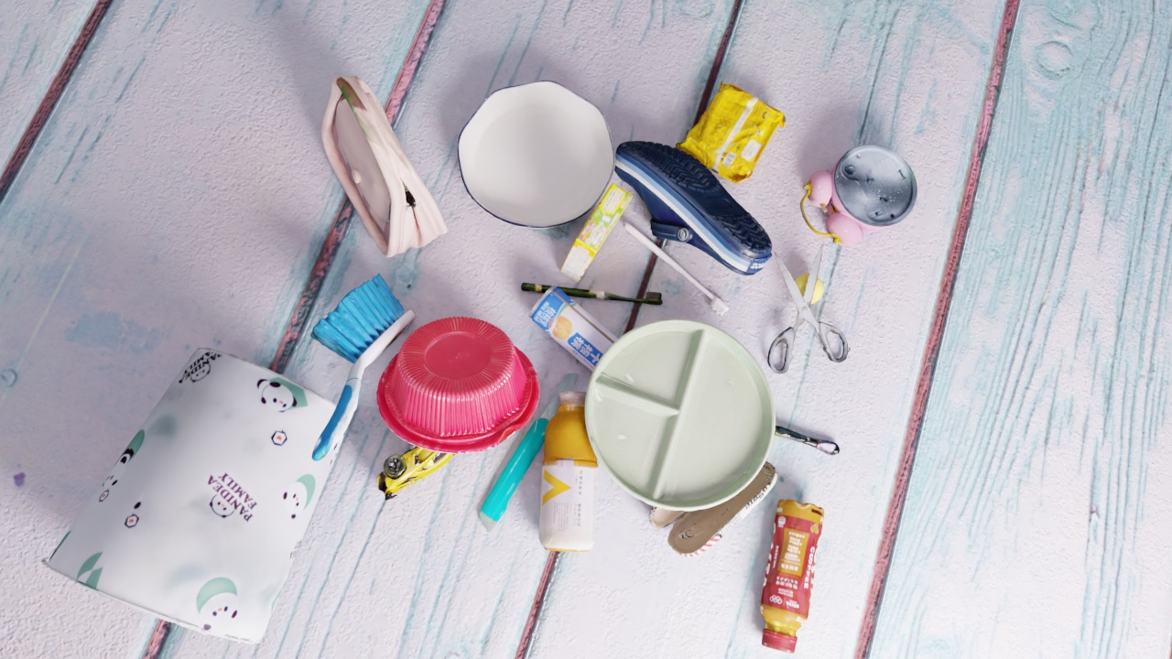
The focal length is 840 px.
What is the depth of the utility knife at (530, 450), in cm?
103.7
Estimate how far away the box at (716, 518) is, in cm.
101.6
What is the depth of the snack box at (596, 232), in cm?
104.2
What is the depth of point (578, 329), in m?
1.030
